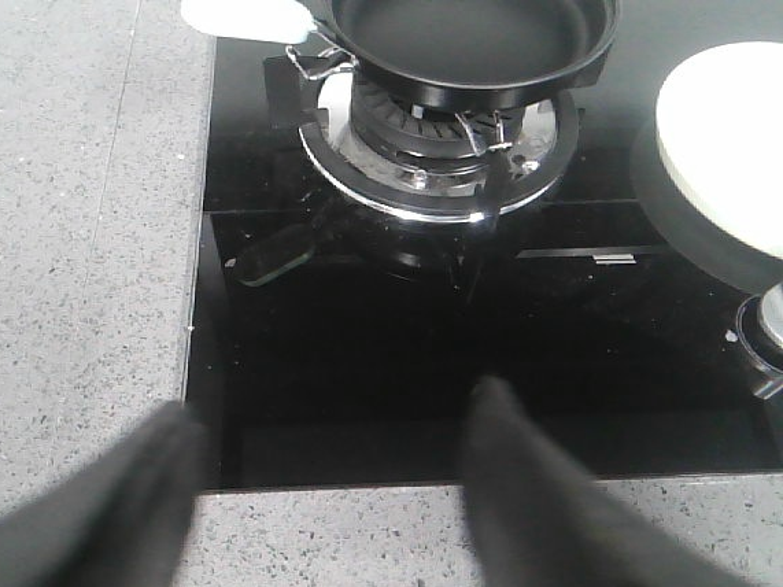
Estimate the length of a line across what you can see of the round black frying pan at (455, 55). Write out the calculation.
Real span: about 12.8 cm
Opposite edges: (355, 55), (605, 55)
Span in the image = 605 - 355 = 250 px
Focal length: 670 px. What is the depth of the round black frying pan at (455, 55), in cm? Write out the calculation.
Distance = focal length * real span / span in the image = 670 * 12.8 / 250 = 34.3 cm
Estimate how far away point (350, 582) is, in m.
0.289
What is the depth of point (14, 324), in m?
0.358
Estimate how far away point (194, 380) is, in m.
0.339
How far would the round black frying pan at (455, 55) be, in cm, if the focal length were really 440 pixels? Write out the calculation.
Distance = focal length * real span / span in the image = 440 * 12.8 / 250 = 22.5 cm
